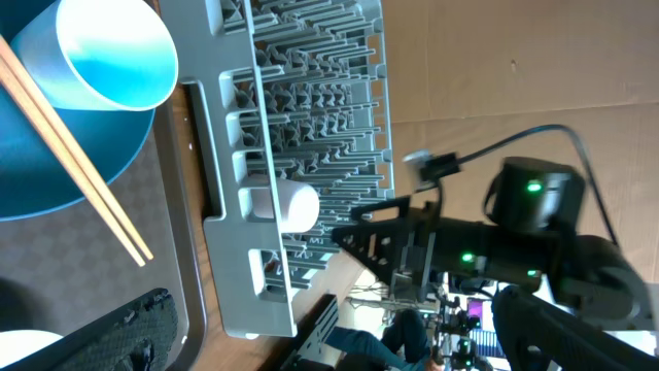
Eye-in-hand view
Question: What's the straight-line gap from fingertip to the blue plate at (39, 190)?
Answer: Straight-line range from the fingertips to the blue plate at (39, 190): 0.226 m.

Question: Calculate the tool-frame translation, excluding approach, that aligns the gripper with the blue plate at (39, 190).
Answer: To center the blue plate at (39, 190) on the tool axis, the gripper moves 0.190 m left and 0.025 m down.

